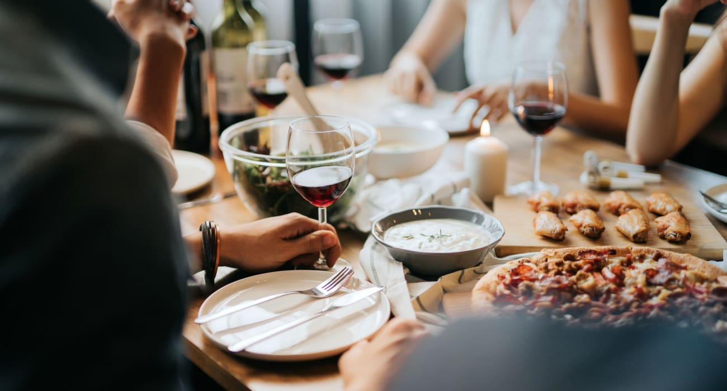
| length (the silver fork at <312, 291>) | 21 centimetres |
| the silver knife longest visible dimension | 20 centimetres |
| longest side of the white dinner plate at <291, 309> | 23 centimetres |
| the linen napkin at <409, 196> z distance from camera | 146 centimetres |
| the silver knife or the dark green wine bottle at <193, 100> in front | the silver knife |
